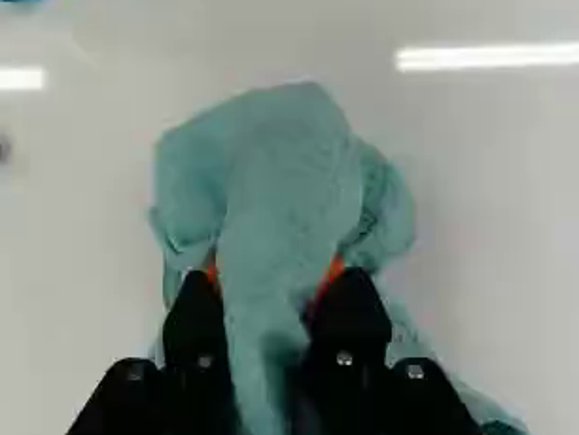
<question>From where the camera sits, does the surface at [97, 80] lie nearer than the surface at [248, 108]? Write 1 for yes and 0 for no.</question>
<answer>0</answer>
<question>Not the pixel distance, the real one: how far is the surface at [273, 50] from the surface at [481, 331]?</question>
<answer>8.6 inches</answer>
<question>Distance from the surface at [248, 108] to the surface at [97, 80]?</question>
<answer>7.2 inches</answer>
